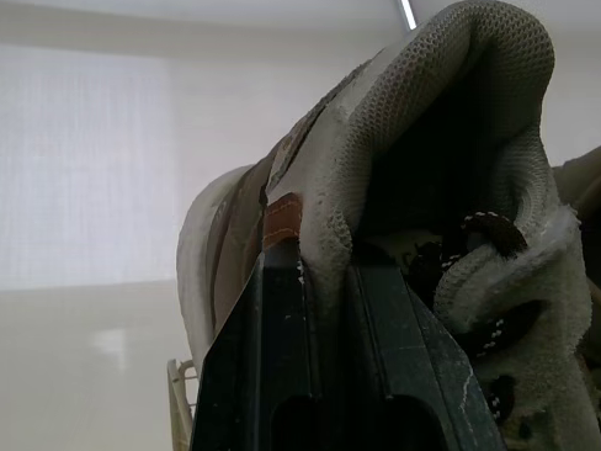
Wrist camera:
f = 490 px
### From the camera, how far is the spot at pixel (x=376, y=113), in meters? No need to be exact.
0.08 m.

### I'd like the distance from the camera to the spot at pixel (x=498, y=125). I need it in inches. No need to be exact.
4 in.

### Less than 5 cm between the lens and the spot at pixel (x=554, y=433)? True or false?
False.

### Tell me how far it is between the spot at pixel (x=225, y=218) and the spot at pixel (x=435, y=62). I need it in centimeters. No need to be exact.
9 cm.

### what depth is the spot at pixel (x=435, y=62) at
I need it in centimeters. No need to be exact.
8 cm.

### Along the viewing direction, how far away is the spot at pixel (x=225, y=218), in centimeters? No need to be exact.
15 cm.

